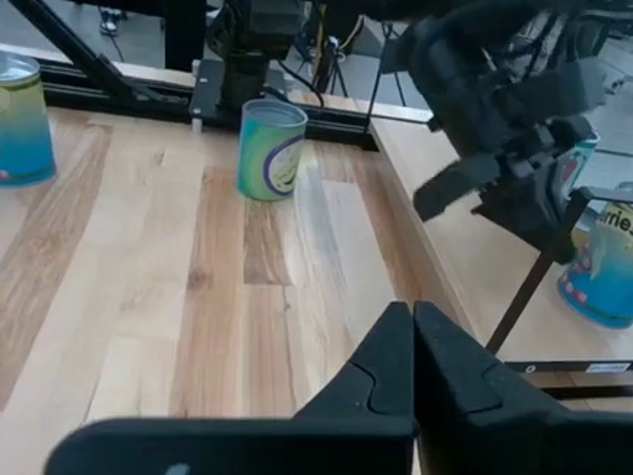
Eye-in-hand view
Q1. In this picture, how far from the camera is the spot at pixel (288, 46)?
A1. about 567 millimeters

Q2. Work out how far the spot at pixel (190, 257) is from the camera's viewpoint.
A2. about 414 millimeters

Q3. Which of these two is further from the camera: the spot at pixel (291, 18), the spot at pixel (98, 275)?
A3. the spot at pixel (291, 18)

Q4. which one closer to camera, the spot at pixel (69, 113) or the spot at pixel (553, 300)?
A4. the spot at pixel (553, 300)

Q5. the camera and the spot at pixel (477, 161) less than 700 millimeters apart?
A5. yep

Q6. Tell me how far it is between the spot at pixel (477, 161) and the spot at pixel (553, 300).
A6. about 159 millimeters

